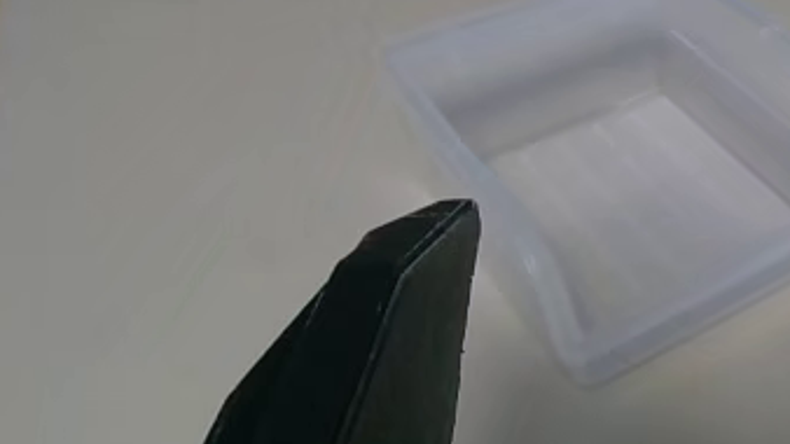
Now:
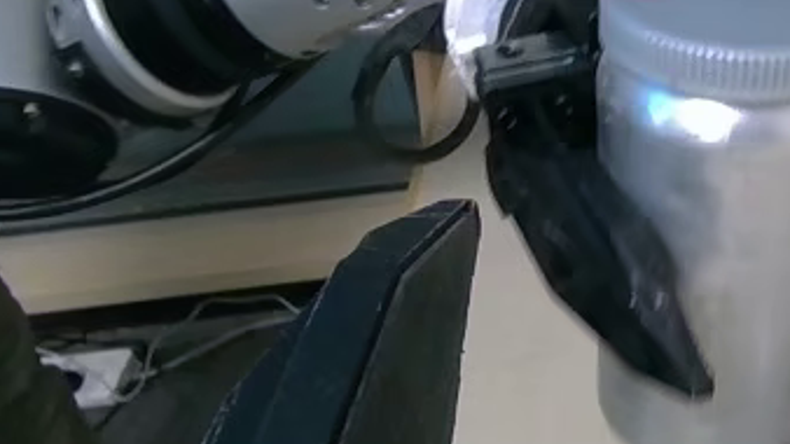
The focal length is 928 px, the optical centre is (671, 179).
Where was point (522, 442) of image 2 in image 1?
[270, 32]
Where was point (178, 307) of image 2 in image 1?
out of view
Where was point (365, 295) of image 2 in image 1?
on the gripper
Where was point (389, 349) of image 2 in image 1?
on the gripper
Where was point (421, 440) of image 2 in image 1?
on the gripper
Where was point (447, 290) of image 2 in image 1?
on the gripper
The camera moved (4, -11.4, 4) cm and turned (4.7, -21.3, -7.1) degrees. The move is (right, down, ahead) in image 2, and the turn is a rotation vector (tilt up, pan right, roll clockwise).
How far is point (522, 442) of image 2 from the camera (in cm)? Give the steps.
In image 1: (270, 32)
Lens distortion: small
With the camera's turn undone = (270, 32) rotated by (-4.7, 21.3, 7.1) degrees = (653, 95)
Shift in y = 95 − 442 = -347 px
Pixels from centre = 95 − 179 = -84 px
Depth = (focal length × move down − pixels from centre × move ahead) ÷ shift = (928 × (-11.4) − (-84) × 4) ÷ (-347) = (-10579.2 − (-336)) ÷ (-347) = -10243.2 ÷ (-347) = 29.5 cm
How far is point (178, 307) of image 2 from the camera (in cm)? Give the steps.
In image 1: out of view, so can't triangulate
Depth ≈ 92.8 cm
